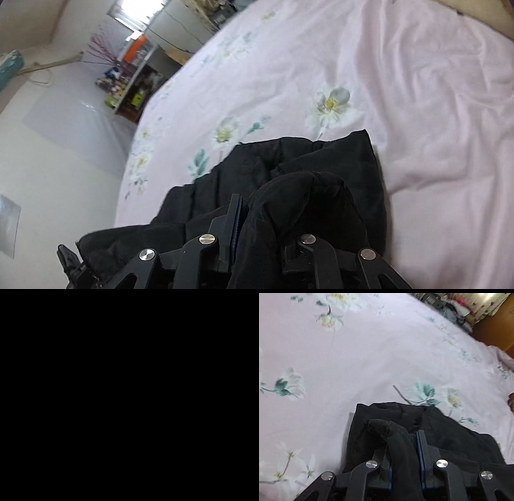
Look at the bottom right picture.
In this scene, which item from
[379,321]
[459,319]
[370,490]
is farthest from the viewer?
[459,319]

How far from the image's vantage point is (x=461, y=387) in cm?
50.4

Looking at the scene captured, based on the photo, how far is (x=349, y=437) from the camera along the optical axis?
223 mm

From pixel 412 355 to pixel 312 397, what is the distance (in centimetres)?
32.6

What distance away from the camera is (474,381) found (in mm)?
588

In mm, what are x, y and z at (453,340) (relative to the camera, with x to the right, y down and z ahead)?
(382, -326, 749)

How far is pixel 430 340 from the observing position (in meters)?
0.57

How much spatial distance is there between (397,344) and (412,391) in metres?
0.16

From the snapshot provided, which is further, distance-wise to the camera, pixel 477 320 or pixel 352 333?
pixel 477 320

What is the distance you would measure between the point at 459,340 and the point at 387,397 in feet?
2.54

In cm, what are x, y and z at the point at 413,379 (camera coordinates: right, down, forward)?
(7.4, -4.8, 39.7)

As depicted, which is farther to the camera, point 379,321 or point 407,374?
point 379,321

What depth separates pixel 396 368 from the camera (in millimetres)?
382

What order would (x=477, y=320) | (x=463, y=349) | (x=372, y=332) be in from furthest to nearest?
(x=477, y=320)
(x=463, y=349)
(x=372, y=332)

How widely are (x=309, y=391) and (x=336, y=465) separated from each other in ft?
0.42

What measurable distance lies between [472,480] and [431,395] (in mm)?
354

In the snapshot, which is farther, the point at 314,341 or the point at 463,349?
the point at 463,349

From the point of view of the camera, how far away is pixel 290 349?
9.43 inches

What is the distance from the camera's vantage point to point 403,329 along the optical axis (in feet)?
1.65

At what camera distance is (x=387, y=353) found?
0.39 m

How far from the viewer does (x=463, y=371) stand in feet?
1.92

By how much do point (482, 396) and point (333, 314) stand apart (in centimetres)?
64.6

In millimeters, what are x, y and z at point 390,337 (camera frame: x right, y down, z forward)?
(10, -186, 437)
